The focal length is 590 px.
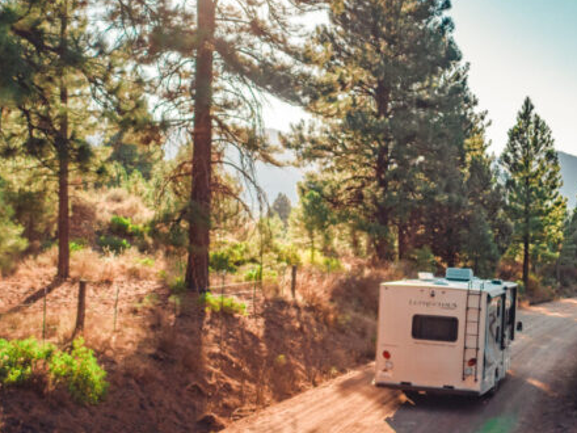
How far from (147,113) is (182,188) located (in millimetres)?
3046

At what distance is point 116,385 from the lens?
11.0 m

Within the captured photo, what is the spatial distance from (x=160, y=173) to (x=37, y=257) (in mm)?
8634

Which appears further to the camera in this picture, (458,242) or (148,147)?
(458,242)

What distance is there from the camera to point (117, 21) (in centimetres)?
1080

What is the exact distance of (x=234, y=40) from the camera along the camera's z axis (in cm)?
1481

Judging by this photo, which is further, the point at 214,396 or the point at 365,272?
the point at 365,272

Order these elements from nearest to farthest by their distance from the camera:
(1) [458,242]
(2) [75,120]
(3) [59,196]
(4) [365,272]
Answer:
(2) [75,120]
(3) [59,196]
(4) [365,272]
(1) [458,242]

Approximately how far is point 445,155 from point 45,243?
58.3ft

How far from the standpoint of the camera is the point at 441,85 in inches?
1174

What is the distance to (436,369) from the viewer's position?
12982 millimetres

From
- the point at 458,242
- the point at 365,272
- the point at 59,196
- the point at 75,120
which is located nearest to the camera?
the point at 75,120

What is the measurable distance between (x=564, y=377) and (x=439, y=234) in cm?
1796

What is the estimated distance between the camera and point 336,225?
92.3 ft

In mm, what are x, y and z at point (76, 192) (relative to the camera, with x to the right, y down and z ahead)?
(-6774, -833, 20532)

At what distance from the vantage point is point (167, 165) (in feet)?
53.1

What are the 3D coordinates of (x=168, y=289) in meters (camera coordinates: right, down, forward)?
(-3.09, 1.92, 16.55)

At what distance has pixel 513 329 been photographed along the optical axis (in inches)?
611

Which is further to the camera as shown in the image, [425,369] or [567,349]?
[567,349]

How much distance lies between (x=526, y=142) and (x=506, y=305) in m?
36.3

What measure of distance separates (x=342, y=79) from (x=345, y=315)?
7601 mm

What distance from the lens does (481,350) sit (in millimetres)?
12834

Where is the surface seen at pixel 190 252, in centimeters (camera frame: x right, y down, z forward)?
(-243, 91, 1593)
